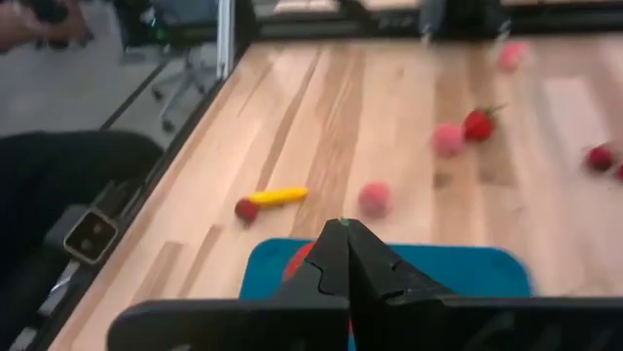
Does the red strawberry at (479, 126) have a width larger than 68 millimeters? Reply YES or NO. NO
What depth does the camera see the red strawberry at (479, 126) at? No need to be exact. 341 millimeters
